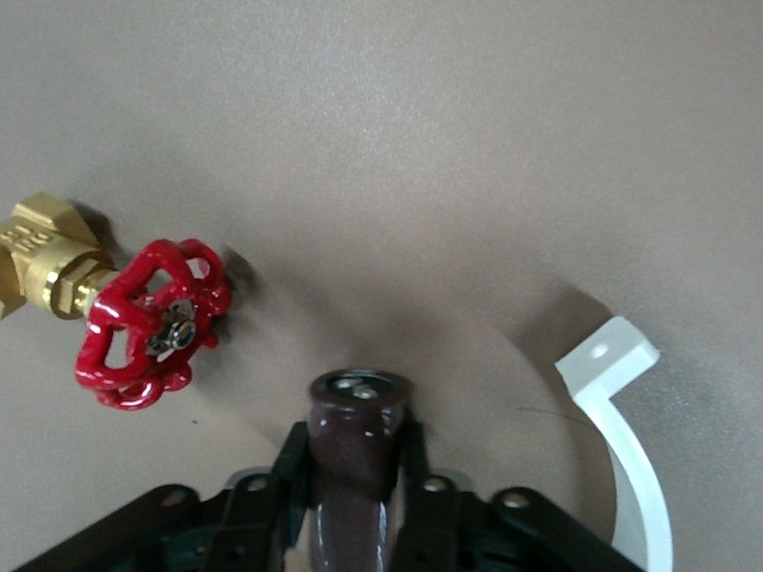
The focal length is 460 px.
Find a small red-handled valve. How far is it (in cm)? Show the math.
Position in the image: (165, 322)
Opposite edges: (94, 391), (217, 258)
Span in pixels = √((217 − 94)² + (391 − 258)²) = 181 px
Physical span ≈ 4.6 cm
Distance = focal length × physical span ÷ span in pixels = 460 × 4.6 ÷ 181 = 11.7 cm
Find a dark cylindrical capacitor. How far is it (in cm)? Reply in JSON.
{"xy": [355, 420], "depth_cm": 13.1}
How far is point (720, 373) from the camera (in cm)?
14.3
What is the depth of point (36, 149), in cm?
15.0
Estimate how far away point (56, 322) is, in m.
0.162
